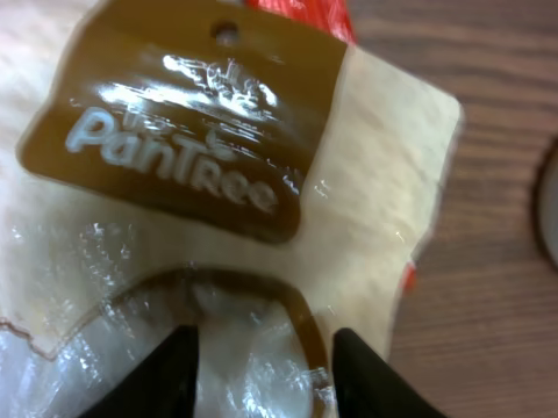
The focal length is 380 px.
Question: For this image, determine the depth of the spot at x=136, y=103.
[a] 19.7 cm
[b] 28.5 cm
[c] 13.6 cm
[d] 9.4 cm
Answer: d

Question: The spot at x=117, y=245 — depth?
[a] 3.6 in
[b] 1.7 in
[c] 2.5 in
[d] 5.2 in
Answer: a

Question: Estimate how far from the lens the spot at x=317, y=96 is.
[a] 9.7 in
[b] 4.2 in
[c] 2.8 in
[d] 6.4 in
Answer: b

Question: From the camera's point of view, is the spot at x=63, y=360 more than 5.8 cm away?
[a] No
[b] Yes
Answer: b

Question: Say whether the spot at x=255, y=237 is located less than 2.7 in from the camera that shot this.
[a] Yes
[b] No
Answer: b

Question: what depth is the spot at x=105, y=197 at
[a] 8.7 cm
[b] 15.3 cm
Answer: a

